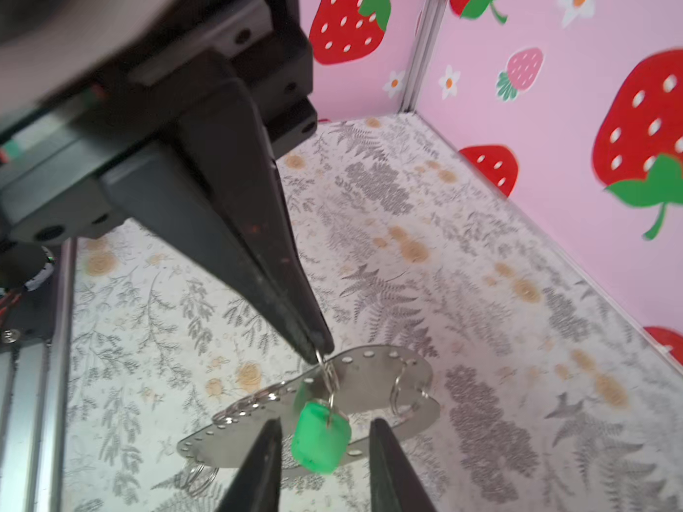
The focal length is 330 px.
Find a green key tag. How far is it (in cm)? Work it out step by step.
Location: (319, 442)
Edge pixels: (296, 429), (346, 449)
Apparent size = sqrt((346 - 296)^2 + (449 - 429)^2) = 54 px
Actual size: about 2.1 cm
Distance from the camera = focal length * actual size / apparent size = 330 * 2.1 / 54 = 12.8 cm
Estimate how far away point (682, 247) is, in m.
0.435
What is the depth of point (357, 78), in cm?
76.2
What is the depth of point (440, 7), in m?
0.698
